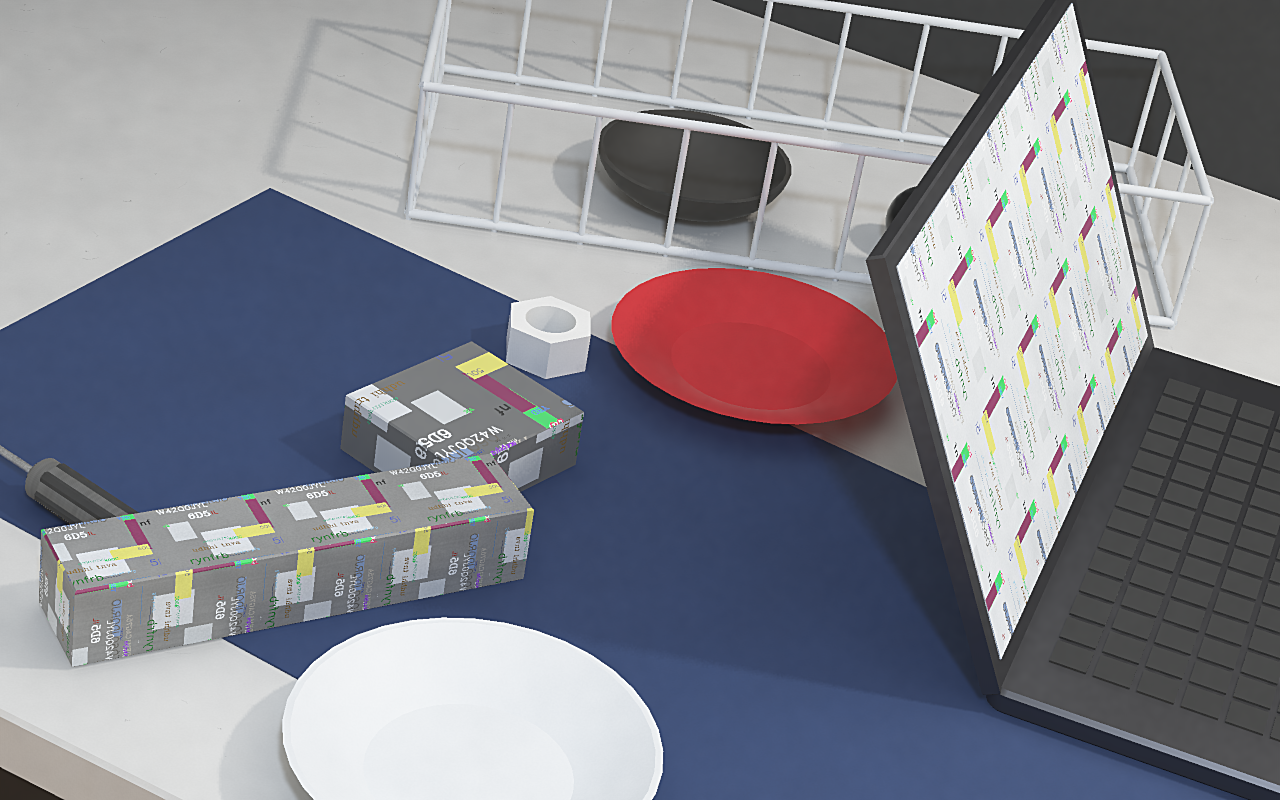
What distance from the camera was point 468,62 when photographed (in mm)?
1537

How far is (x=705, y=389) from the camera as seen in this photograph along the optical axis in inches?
49.71

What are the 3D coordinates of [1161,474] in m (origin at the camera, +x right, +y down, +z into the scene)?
(0.247, 0.035, 1.242)

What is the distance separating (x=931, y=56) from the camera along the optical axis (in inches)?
63.34

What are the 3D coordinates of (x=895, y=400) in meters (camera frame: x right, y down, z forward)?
(0.125, 0.000, 1.290)

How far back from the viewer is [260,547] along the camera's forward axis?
3.442 feet

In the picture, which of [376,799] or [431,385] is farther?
[431,385]

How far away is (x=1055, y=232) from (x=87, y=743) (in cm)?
50.0

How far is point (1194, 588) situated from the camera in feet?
3.826

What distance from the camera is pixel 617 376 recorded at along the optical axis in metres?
1.268

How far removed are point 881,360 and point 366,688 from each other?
0.370 meters

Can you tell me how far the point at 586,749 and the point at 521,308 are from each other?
0.309 m

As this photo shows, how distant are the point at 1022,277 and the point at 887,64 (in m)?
0.487

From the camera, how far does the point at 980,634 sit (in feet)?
3.527

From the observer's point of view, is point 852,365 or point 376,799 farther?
point 852,365

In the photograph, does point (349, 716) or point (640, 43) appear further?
point (640, 43)

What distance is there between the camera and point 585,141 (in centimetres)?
147.4
